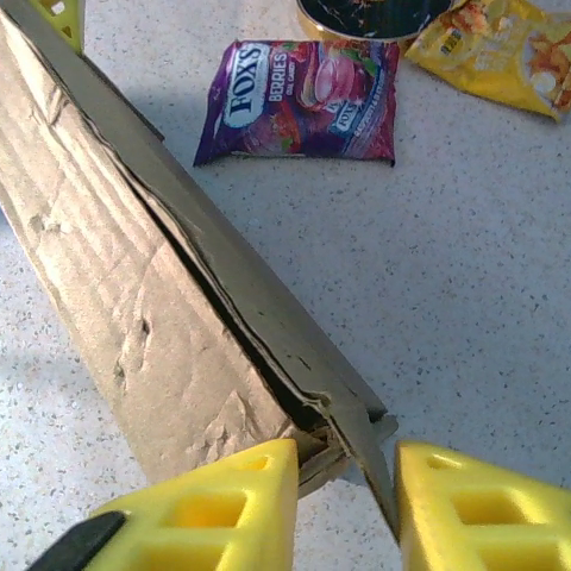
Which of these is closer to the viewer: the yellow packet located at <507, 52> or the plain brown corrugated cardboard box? The plain brown corrugated cardboard box.
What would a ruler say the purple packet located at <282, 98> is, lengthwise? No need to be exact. 16 cm.
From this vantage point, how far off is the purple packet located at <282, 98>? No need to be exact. 37 cm.
